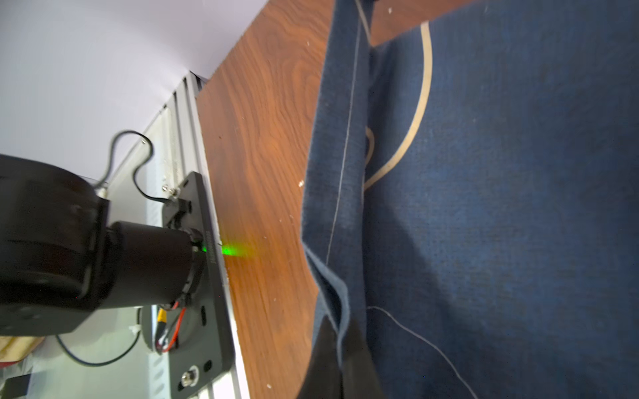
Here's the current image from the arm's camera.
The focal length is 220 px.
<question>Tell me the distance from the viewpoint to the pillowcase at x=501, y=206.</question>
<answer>10.1 centimeters.</answer>
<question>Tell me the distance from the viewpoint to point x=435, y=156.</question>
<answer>12.0 centimeters.</answer>
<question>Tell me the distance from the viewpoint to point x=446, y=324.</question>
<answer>10.4 centimeters.</answer>
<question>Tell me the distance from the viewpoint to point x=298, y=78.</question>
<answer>21.5 centimeters.</answer>
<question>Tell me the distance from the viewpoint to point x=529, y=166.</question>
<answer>9.9 centimeters.</answer>
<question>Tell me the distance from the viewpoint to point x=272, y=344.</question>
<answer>15.7 centimeters.</answer>
